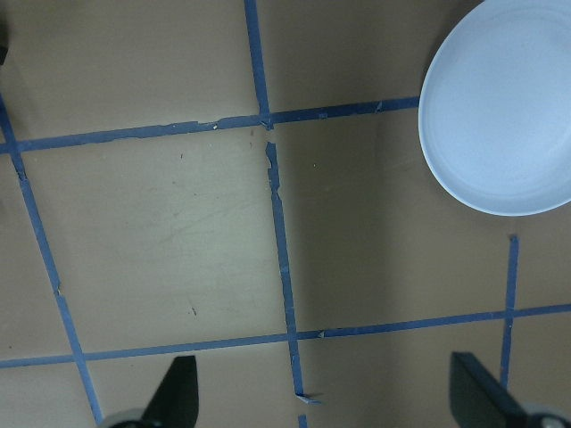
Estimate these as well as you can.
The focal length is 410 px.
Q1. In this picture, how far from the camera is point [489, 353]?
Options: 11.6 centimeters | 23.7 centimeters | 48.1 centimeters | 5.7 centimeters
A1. 48.1 centimeters

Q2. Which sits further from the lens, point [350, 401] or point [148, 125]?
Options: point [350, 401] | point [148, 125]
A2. point [350, 401]

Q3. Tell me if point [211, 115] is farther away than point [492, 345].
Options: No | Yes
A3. No

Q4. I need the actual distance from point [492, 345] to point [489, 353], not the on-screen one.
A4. 1.1 centimeters.

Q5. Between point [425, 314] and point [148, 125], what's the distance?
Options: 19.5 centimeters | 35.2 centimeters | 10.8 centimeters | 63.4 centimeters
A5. 35.2 centimeters

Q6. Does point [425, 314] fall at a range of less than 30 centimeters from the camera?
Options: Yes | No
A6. No

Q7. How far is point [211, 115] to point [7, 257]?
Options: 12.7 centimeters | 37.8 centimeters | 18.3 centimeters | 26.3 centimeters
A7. 26.3 centimeters

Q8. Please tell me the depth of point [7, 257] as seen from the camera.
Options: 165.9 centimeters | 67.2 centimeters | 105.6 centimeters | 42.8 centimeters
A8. 42.8 centimeters

